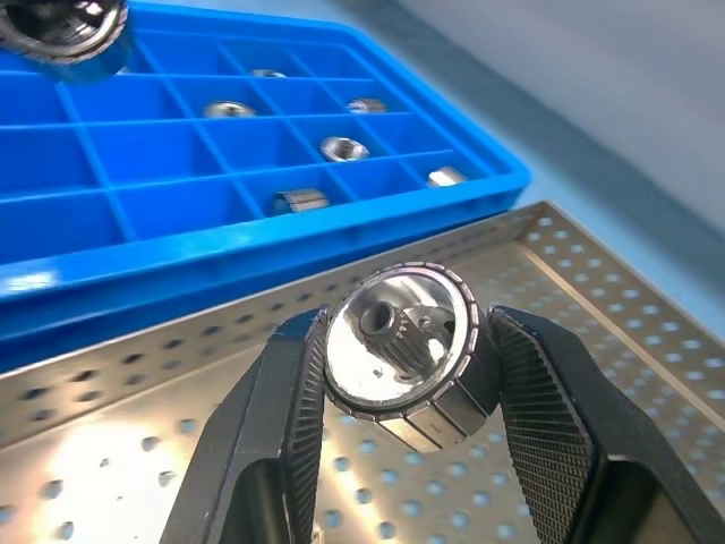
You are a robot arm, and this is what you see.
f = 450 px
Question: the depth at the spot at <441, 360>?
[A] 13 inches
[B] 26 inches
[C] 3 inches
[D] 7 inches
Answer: C

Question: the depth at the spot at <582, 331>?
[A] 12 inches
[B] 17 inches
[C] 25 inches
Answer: A

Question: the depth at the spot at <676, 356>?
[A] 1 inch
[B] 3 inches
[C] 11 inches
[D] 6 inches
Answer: C

